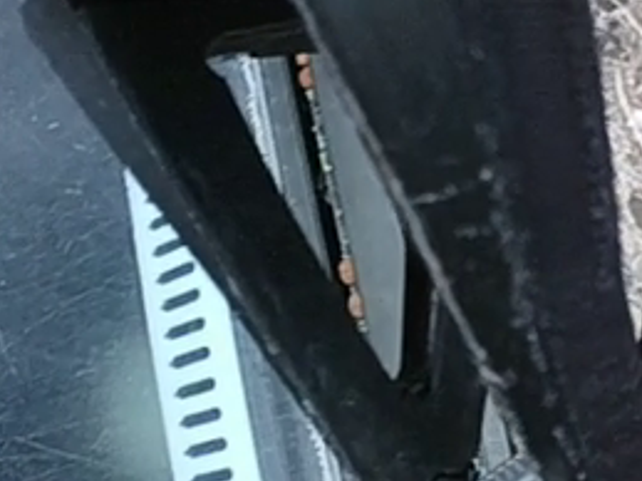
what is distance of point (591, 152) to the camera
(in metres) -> 0.052 m
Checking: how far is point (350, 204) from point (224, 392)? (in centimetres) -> 7.9 cm
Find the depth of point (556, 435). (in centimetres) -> 6.1 cm
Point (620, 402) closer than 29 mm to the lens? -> no
